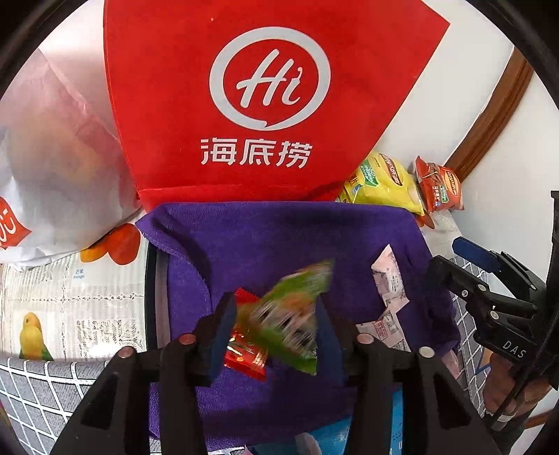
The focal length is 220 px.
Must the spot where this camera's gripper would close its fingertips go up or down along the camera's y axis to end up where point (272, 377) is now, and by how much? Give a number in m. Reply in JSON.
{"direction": "down", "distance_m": 0.078}

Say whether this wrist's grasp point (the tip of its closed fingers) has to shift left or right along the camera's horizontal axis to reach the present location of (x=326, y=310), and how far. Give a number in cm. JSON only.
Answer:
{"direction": "right", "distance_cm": 2.4}

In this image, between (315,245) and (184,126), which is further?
(315,245)

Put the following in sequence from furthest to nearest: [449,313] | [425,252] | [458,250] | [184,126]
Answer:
[425,252]
[449,313]
[458,250]
[184,126]

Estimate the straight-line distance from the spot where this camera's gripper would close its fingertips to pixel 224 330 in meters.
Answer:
0.05

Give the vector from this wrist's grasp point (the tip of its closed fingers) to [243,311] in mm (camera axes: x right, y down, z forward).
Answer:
(-25, 19, 34)

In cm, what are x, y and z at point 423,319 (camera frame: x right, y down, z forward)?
(18.9, 9.7, 21.5)

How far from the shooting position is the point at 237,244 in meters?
0.21

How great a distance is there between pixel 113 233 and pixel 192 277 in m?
0.12

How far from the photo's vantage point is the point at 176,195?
187mm

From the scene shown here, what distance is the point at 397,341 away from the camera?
7.02 inches

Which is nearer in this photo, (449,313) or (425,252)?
(449,313)

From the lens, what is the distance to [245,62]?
9.8cm

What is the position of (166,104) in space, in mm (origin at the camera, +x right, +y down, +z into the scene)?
(-74, -94, 109)

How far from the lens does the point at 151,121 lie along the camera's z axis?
11.6 cm

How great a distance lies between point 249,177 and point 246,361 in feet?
0.52

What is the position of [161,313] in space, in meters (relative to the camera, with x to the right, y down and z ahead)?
(-0.096, 0.059, 0.156)

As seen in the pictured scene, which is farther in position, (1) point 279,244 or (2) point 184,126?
(1) point 279,244

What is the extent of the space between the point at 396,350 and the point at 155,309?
17.0 centimetres

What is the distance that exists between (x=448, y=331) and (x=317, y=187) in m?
0.25

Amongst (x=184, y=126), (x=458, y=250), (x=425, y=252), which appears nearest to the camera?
(x=184, y=126)

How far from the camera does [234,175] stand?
186mm

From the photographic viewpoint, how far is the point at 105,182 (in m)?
0.15

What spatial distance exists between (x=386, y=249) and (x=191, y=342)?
0.23 meters

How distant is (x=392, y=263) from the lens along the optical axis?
0.22 metres

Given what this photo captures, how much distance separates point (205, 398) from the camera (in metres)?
0.14

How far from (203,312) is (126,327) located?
0.08 meters
